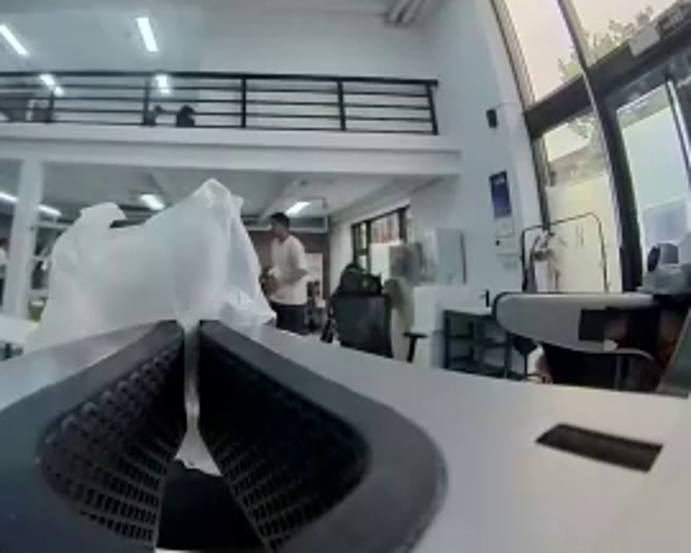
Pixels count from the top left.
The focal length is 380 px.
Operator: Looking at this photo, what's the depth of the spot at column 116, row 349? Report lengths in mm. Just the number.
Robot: 83
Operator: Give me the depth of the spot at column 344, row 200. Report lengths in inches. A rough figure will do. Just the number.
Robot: 242
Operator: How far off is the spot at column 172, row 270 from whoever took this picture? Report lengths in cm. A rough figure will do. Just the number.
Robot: 11
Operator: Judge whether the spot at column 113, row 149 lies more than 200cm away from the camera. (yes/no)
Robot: Yes.
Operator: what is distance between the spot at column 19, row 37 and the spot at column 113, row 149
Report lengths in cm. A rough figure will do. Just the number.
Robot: 246
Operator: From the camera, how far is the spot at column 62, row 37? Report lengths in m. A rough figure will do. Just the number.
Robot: 3.41
